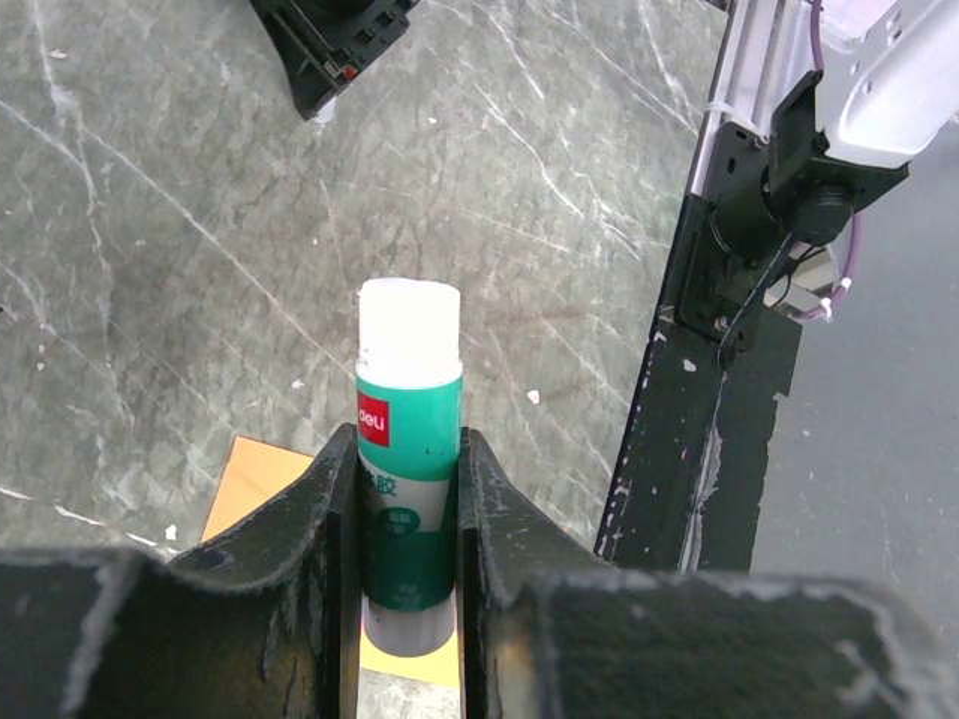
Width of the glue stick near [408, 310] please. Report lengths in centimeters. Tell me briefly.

Looks like 1.6 cm.

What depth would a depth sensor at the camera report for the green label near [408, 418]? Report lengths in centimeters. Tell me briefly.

11.1 cm from the camera.

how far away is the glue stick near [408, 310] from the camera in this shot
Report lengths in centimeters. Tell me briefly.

10.5 cm.

